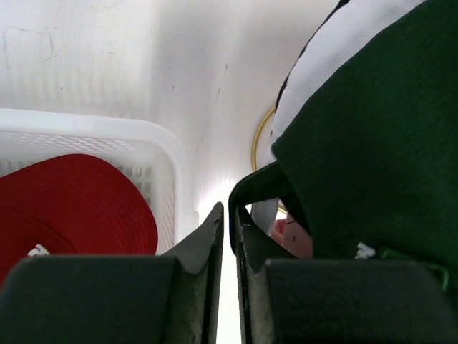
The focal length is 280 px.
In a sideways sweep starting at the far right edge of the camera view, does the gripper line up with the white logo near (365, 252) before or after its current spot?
before
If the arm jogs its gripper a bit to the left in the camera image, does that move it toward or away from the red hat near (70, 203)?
toward
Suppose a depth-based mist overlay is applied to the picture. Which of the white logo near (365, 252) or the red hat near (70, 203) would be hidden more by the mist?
the red hat
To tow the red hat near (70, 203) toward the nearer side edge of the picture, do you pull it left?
yes
